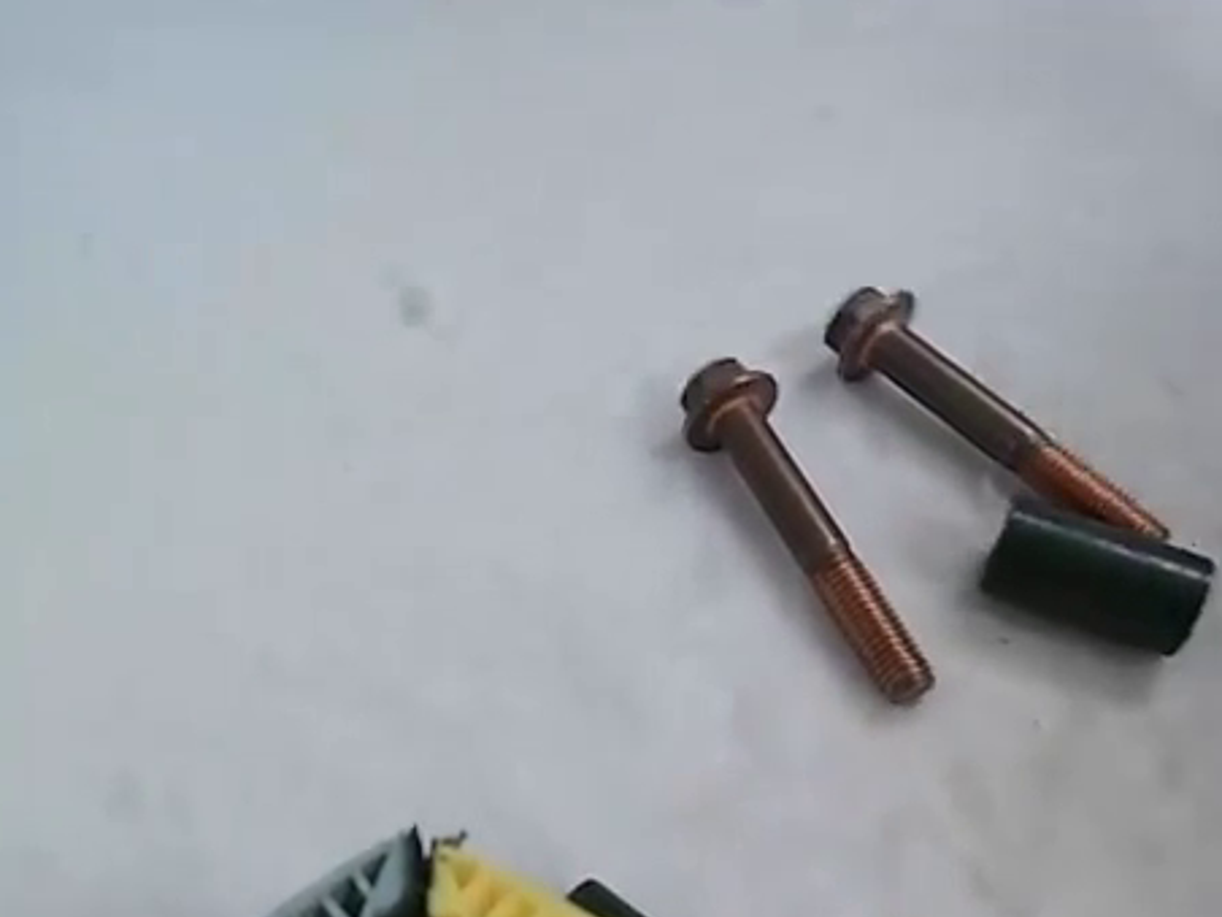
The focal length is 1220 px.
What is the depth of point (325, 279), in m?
0.287
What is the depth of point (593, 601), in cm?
23.1
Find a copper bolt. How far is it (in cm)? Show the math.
Pixel: (725, 401)
Endpoints: (705, 365), (889, 700)
Apparent size = sqrt((889 - 705)**2 + (700 - 365)**2) = 382 px
Real size ~ 7.5 cm
Depth = focal length * real size / apparent size = 1220 * 7.5 / 382 = 24.0 cm
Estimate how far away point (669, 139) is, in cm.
30.1
